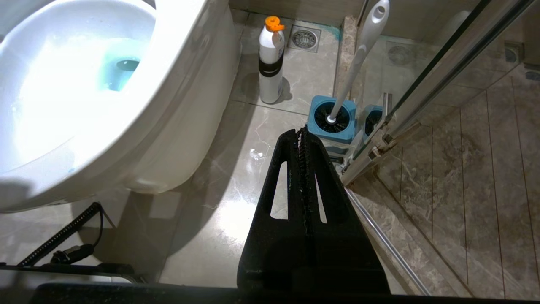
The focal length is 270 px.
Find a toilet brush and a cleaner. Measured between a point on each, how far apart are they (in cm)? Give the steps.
Toilet brush: pixel (332, 112), depth ≈ 57.6 cm
Cleaner: pixel (271, 37), depth ≈ 59.0 cm
Gap in the image plane ≈ 21.0 cm
Depth gap = 59.0 − 57.6 = 1.4 cm
Straight-line distance = √(gap in the image plane² + depth gap²) = √(21.0² + 1.4²) = 21.0 cm
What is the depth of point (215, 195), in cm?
70.9
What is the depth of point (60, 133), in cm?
47.0
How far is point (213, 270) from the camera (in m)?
0.64
